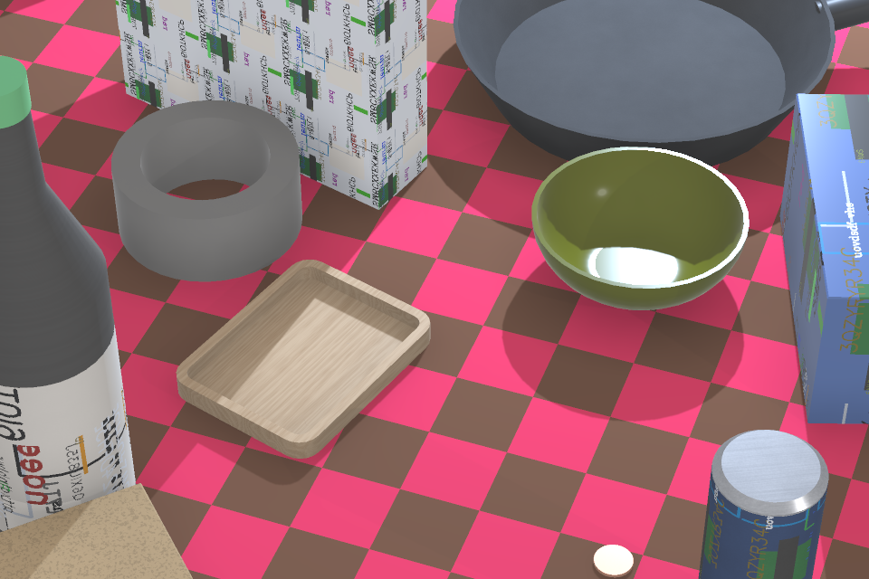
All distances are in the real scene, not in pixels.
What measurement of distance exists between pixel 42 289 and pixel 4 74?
10.3 cm

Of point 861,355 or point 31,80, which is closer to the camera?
point 861,355

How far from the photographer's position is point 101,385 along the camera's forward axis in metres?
1.08

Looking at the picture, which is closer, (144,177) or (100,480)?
(100,480)

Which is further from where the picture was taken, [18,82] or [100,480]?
[100,480]

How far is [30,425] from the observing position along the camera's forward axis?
107.2cm

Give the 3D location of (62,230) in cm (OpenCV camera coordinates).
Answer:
(-16.7, -2.7, 103.1)

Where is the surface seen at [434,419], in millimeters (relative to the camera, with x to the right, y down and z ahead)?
(0, 71, 1248)

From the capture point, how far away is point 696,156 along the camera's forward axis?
1.38 m

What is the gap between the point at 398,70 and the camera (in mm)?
1327

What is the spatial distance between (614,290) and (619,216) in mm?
102

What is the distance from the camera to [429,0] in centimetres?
153.6

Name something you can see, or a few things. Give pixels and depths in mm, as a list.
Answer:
- bowl (639, 226): 1359 mm

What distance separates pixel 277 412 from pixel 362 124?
192mm

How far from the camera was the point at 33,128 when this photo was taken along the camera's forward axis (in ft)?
3.28

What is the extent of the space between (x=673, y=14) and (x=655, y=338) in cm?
30.8

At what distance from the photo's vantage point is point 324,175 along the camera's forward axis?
1.39m

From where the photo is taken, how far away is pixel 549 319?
1.31 m
